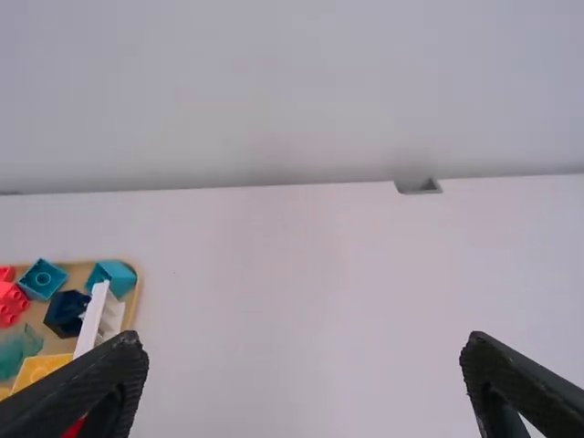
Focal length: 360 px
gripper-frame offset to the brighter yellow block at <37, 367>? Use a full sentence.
Reaching the brighter yellow block at <37, 367> means the fingers travel 21.8 centimetres to the left, 16.4 centimetres down and 14.0 centimetres forward.
